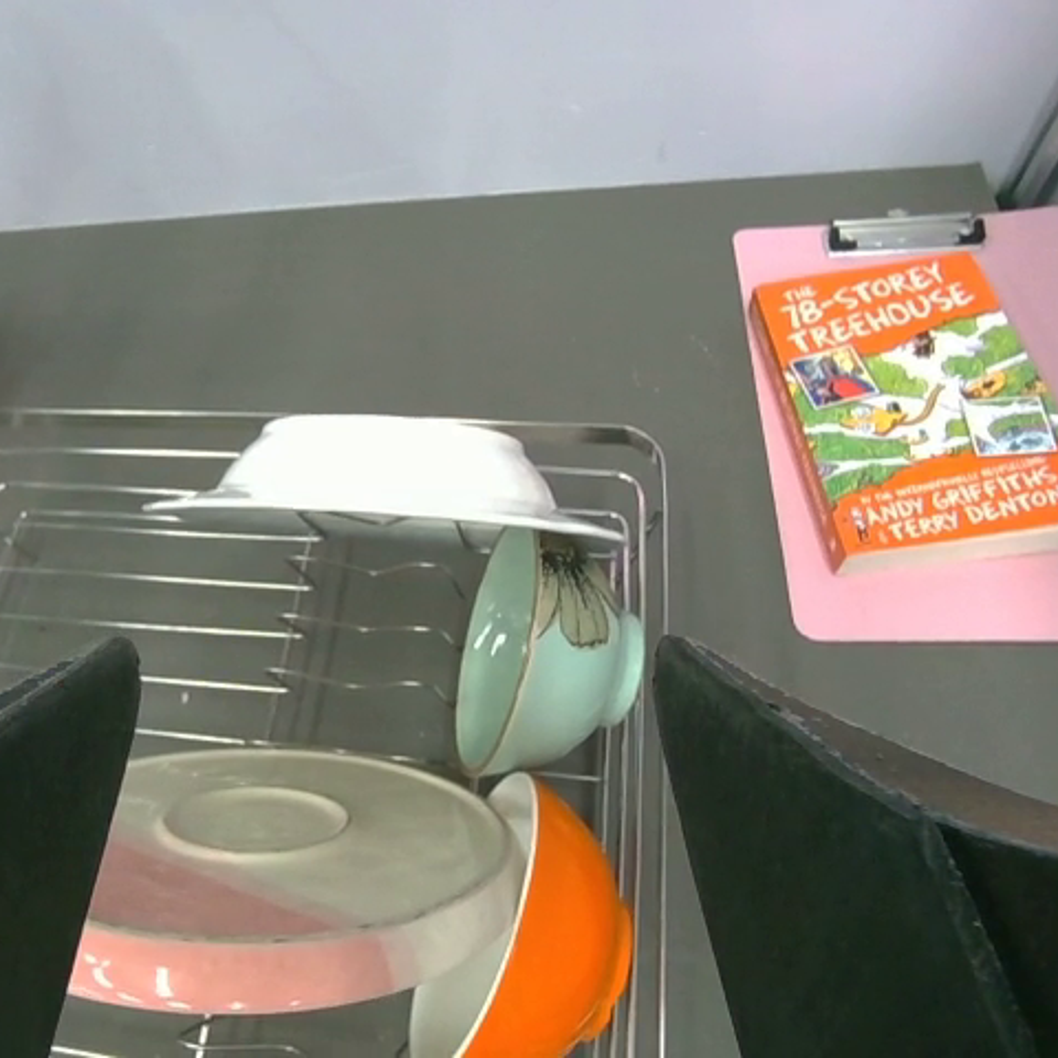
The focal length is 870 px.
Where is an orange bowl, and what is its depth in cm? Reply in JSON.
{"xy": [541, 990], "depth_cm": 28.9}
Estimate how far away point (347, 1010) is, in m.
0.402
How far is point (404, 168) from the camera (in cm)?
64.6
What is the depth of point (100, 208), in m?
0.695
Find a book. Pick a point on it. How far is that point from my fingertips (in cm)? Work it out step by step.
Where the fingertips would meet: at (394, 653), depth ≈ 14.9 cm
Book: at (937, 446), depth ≈ 47.1 cm
Ahead = object depth − fingertip depth = 47.1 − 14.9 = 32.2 cm
Right of the fingertips ≈ 29.1 cm
Down from the fingertips ≈ -7.0 cm
Total distance = √(ahead² + right² + down²) = √(32.2² + 29.1² + (-7.0)²) = 44.0 cm
